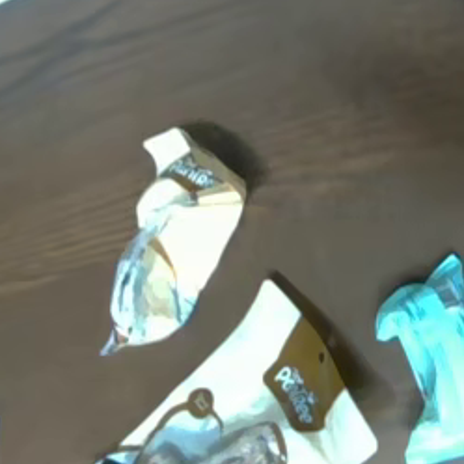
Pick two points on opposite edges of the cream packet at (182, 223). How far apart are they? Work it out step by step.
Physical span ≈ 16.1 cm
Edge pixels: (158, 340), (199, 149)
Span in the image = sqrt((199 - 158)^2 + (340 - 149)^2) = 195 px
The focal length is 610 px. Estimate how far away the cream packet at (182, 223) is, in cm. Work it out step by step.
Distance = focal length * physical span / span in the image = 610 * 16.1 / 195 = 50.4 cm
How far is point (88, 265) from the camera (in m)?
0.561
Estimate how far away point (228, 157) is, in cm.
53.5
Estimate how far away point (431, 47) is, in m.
0.492
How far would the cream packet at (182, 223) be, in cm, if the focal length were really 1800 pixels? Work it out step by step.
Distance = focal length * physical span / span in the image = 1800 * 16.1 / 195 = 148.6 cm
